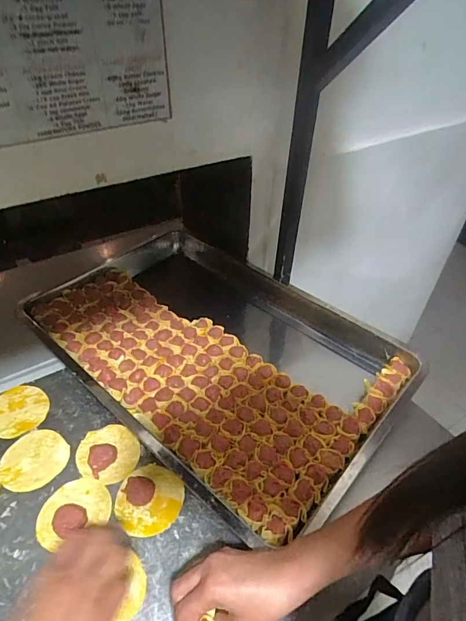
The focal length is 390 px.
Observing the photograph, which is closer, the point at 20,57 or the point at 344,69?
the point at 20,57

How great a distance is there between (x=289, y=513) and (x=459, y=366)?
187.9cm

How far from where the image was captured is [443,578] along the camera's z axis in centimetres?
19.6

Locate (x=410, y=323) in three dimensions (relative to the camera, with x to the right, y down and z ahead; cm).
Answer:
(63.3, 4.8, 140.5)

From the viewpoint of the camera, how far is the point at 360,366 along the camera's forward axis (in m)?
0.647

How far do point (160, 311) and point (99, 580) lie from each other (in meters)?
0.433

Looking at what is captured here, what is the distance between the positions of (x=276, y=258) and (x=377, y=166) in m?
0.329

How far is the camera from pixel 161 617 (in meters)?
0.391

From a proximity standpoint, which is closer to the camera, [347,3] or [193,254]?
[347,3]

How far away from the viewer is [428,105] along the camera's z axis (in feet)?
2.657

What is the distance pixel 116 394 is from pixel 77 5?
1.524 feet

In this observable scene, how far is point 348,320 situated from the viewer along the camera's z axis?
2.191 ft

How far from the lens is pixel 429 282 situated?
1.330 metres

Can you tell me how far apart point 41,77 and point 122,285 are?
37.2cm

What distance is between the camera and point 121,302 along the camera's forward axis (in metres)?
0.711

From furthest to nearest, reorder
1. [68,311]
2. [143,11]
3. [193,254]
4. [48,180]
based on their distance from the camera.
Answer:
[193,254], [68,311], [48,180], [143,11]

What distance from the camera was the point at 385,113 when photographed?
2.421 feet

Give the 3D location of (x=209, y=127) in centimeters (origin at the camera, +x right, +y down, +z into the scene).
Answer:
(-3.6, -27.6, 60.0)

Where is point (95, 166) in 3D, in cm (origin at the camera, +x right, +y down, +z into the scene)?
(-18.4, -19.2, 53.0)

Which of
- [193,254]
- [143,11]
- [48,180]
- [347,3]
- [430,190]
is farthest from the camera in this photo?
[430,190]

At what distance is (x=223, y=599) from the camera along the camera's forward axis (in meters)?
0.337

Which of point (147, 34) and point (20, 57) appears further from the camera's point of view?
point (147, 34)
